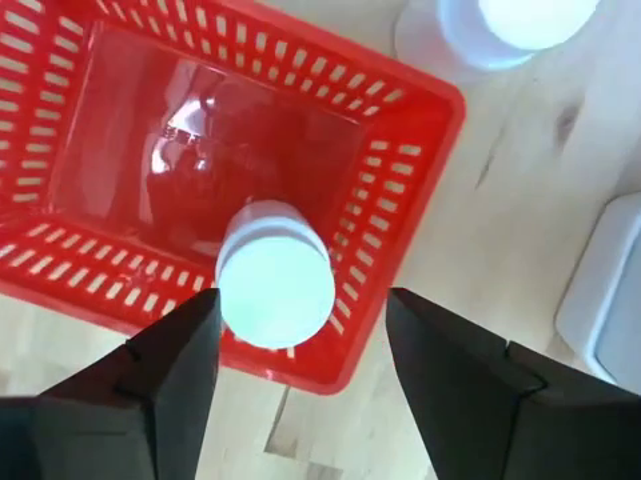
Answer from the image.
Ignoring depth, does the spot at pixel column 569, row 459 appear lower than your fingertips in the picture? Yes.
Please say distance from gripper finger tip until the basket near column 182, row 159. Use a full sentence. The distance from the fingertips to the basket near column 182, row 159 is 11.1 cm.
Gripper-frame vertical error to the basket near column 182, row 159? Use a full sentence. In the gripper frame, the vertical correction needed to align with the basket near column 182, row 159 is 2.1 cm up.
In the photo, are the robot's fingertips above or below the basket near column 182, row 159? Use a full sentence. In the photo, the robot's fingertips are below the basket near column 182, row 159.
